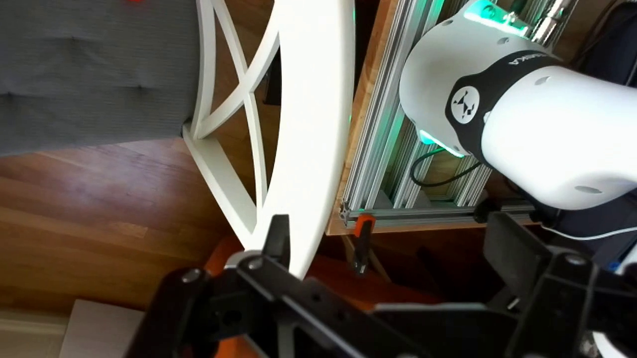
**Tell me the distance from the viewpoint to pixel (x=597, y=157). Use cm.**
26.7

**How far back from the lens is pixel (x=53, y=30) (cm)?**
55.8

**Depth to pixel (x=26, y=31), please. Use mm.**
547

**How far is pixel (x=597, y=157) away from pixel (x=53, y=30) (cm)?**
70.9

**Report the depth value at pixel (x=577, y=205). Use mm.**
310

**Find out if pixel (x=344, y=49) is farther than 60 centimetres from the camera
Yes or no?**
No

